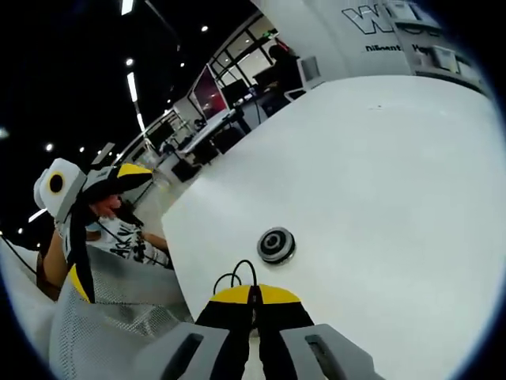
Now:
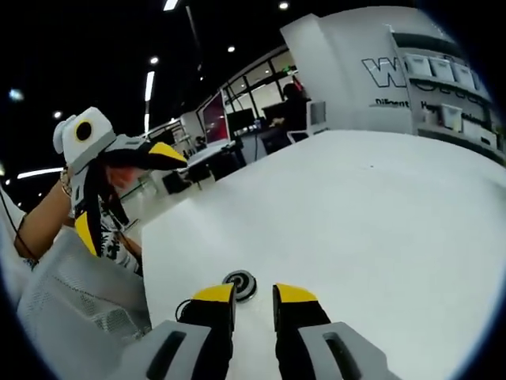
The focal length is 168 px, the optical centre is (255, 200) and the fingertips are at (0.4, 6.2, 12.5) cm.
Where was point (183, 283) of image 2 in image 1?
[214, 261]
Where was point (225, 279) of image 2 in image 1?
[259, 243]
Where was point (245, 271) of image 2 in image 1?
[280, 228]
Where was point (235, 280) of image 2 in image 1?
[270, 241]
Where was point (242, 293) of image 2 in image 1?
[279, 253]
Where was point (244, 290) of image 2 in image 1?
[282, 250]
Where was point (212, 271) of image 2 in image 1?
[241, 240]
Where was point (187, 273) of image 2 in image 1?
[217, 250]
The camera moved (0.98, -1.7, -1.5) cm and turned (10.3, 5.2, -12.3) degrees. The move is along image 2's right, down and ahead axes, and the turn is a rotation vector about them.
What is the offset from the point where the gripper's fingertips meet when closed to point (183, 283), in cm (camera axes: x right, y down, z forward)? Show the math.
Same point in image 1: (214, 261)
Lens distortion: too large to triangulate
Depth by eye ≈ 22.6 cm
Right of the camera ≈ -11.5 cm
Down from the camera ≈ 13.1 cm
From the fingertips = (right, down, depth) - fingertips = (-11.5, 13.1, 22.6) - (0.4, 6.2, 12.5) = (-11.9, 6.9, 10.1) cm
Would the fingertips close on that exact spot? no
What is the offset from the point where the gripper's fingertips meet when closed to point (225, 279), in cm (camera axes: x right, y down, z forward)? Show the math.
Same point in image 1: (259, 243)
Lens distortion: small
Corrected for the turn = (259, 243) rotated by (-10.3, -5.2, 12.3) degrees = (230, 275)
Disparity in x = 230 - 225 = 5 px, too small to triangulate
Depth by eye ≈ 19.1 cm
Right of the camera ≈ -3.7 cm
Down from the camera ≈ 9.9 cm
From the fingertips = (right, down, depth) - fingertips = (-3.7, 9.9, 19.1) - (0.4, 6.2, 12.5) = (-4.1, 3.7, 6.6) cm
Would the fingertips close on that exact spot? no
